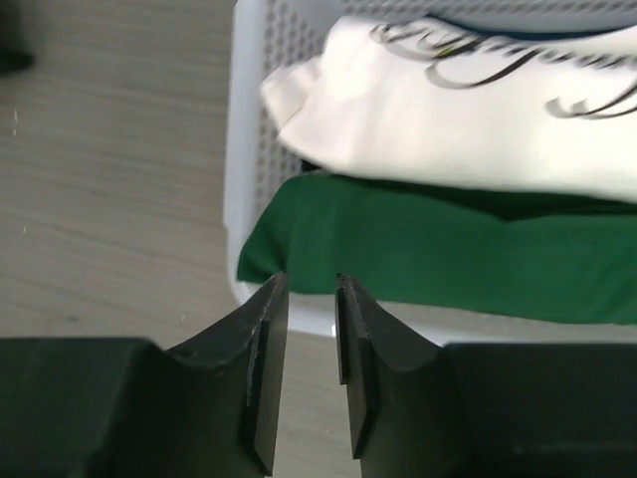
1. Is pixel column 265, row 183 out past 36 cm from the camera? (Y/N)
N
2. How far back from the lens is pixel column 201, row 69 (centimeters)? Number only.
35.4
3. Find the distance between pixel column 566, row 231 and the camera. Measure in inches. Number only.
8.3
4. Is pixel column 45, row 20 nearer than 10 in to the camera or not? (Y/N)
N
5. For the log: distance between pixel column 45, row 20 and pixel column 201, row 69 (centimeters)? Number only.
17.6
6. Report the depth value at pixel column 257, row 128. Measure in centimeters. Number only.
24.7
